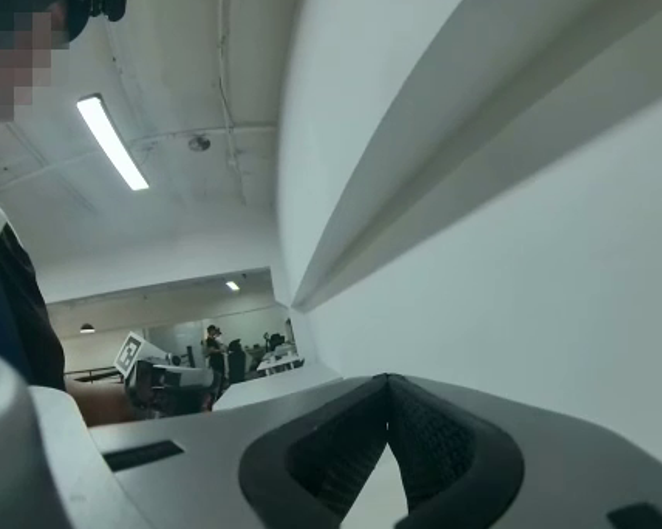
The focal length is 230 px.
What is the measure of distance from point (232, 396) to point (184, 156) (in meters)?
2.874

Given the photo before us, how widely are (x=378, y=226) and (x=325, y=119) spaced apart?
0.415 m

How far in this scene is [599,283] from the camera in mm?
190

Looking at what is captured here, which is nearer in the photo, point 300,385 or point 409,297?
point 409,297

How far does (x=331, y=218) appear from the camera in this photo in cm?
77.7

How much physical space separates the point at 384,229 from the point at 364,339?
2.148 feet

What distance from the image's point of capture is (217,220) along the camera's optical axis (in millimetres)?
3899

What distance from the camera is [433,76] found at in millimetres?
280

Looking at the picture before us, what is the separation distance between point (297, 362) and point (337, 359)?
6.505ft

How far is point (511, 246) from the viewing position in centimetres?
34.1

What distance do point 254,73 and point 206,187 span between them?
2.255m

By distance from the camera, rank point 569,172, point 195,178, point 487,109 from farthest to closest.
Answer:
point 195,178
point 487,109
point 569,172

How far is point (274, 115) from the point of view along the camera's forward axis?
7.394 ft

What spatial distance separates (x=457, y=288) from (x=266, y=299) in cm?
905.7

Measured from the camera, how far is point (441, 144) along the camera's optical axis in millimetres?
462

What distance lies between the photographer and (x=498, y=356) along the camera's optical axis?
0.384 meters

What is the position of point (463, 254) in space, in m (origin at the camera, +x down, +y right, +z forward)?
(-0.024, 0.294, 0.465)

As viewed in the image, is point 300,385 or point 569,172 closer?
point 569,172

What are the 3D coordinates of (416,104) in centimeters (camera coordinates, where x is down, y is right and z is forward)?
(-28.2, 13.6, 34.0)

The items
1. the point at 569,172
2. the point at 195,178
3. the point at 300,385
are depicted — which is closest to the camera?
the point at 569,172

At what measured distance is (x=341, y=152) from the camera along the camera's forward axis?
1.963 ft

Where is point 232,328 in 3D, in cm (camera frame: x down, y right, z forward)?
(231.7, -366.8, 850.3)
